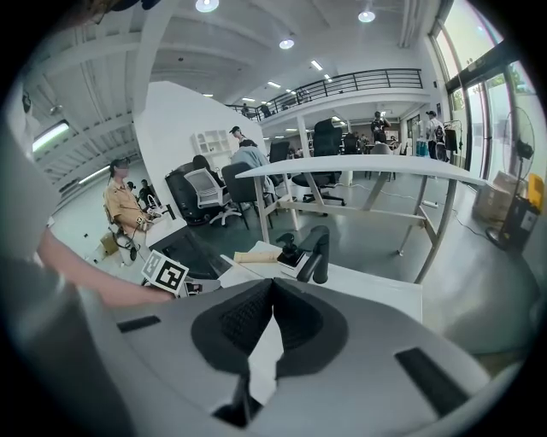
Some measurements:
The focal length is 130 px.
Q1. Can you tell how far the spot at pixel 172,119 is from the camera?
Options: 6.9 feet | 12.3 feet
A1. 6.9 feet

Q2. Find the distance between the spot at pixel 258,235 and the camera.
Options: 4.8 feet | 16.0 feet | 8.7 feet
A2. 4.8 feet

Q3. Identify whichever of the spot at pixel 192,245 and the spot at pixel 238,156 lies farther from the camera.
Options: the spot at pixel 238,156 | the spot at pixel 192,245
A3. the spot at pixel 238,156

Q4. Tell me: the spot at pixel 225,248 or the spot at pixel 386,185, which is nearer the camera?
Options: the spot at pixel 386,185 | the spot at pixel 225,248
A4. the spot at pixel 225,248

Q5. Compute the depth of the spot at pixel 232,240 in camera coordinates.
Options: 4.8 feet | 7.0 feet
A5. 4.8 feet

